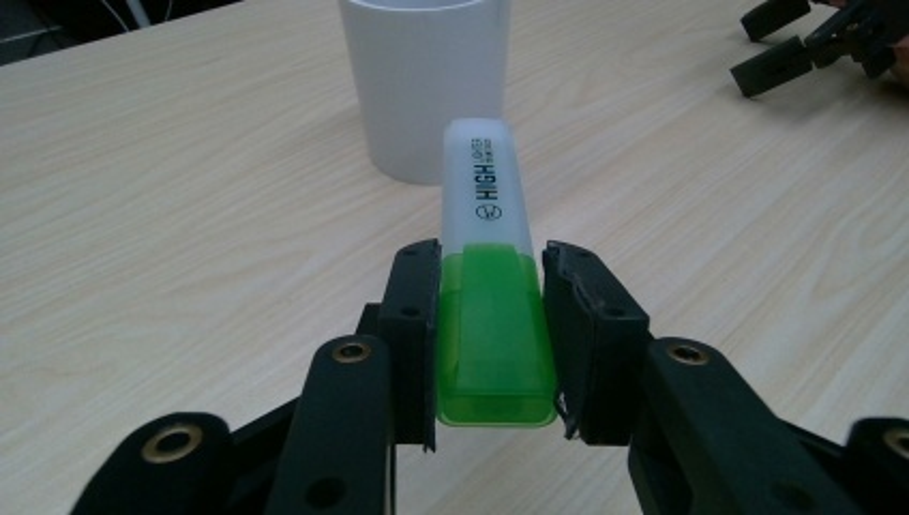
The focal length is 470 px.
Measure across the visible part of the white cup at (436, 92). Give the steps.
Real size ≈ 7.6 cm
Endpoints: (356, 92), (502, 92)
Size in the image = 502 − 356 = 146 px
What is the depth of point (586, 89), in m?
0.334
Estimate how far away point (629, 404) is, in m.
0.079
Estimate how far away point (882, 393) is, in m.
0.178
